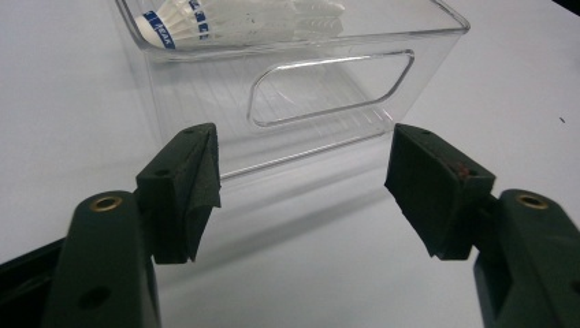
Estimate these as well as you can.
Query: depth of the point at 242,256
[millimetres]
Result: 137 mm.
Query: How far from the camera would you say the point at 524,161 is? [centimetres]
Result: 22.6 cm.
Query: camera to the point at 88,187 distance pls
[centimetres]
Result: 14.0 cm.
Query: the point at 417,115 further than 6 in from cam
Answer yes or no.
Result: Yes.
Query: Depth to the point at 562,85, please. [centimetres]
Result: 31.9 cm.
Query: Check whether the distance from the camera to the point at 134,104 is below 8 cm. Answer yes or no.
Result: No.
